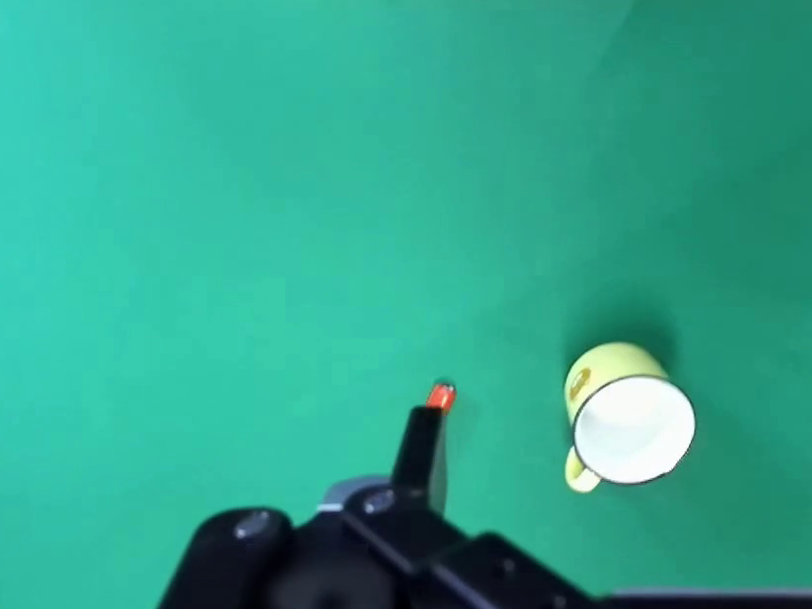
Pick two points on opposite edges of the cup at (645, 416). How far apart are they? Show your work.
Actual span ≈ 9.4 cm
Edges: (569, 417), (694, 416)
Span in pixels = √((694 − 569)² + (417 − 416)²) = 125 px
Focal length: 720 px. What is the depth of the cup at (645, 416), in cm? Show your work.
Distance from the camera = focal length × actual span ÷ span in pixels = 720 × 9.4 ÷ 125 = 54.1 cm
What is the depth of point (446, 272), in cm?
58.0
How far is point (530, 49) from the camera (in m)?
0.518
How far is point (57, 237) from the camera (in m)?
0.550
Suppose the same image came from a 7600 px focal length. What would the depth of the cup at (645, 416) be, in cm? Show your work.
Distance from the camera = focal length × actual span ÷ span in pixels = 7600 × 9.4 ÷ 125 = 571.5 cm
